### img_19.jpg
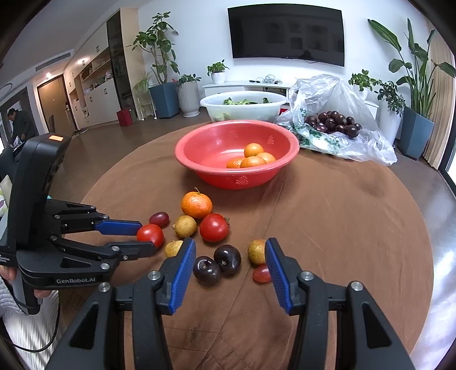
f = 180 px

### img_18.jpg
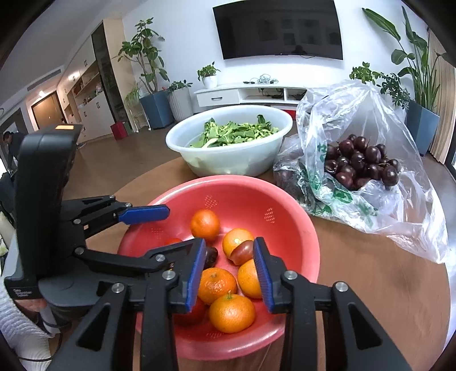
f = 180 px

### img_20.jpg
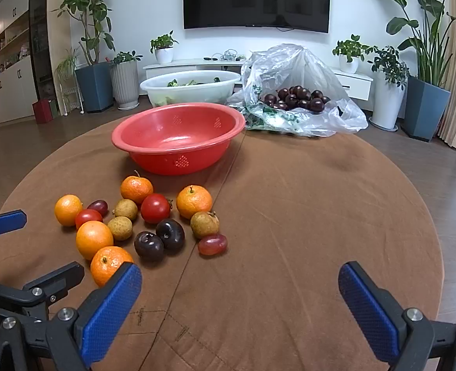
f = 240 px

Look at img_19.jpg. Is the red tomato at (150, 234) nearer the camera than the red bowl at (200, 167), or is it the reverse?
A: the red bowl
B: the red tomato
B: the red tomato
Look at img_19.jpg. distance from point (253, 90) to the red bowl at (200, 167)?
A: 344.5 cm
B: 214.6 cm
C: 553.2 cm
B: 214.6 cm
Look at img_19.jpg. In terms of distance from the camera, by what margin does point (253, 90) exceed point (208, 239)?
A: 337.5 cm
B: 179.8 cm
B: 179.8 cm
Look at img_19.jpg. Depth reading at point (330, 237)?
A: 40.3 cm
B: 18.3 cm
B: 18.3 cm
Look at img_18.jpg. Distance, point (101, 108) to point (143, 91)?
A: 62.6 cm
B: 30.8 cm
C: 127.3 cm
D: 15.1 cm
C: 127.3 cm
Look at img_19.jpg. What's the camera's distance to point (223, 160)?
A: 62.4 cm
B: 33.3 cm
B: 33.3 cm
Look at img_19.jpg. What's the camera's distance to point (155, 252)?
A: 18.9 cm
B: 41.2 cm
A: 18.9 cm
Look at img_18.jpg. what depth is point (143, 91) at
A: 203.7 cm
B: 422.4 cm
A: 203.7 cm
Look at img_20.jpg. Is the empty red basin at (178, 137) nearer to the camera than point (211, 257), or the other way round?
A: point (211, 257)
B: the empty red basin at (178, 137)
A: point (211, 257)
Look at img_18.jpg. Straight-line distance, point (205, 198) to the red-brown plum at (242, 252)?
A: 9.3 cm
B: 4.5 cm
A: 9.3 cm
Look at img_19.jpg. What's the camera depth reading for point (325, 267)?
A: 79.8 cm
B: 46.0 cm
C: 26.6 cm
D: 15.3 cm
D: 15.3 cm
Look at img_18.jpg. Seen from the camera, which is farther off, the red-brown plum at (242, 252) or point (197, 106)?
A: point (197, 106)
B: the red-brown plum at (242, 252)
A: point (197, 106)
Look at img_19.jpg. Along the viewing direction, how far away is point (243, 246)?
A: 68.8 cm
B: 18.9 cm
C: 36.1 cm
B: 18.9 cm
